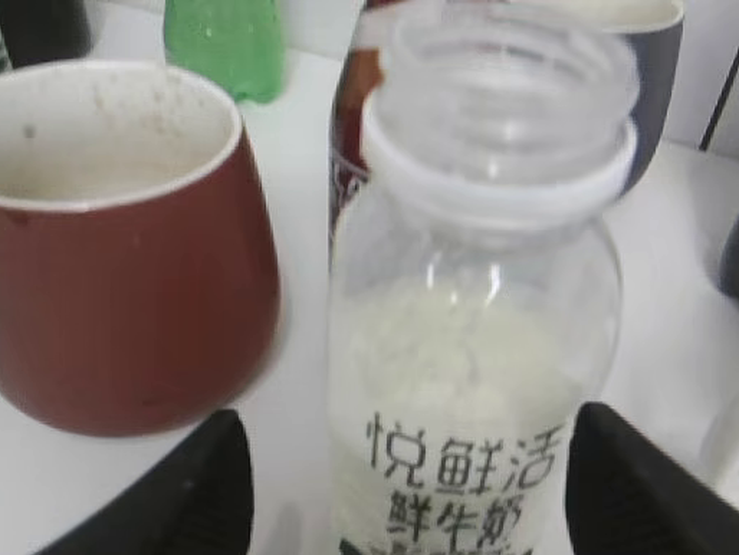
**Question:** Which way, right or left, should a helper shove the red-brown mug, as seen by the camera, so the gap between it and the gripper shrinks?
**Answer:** right

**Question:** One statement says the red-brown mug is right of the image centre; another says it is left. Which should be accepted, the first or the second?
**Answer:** the second

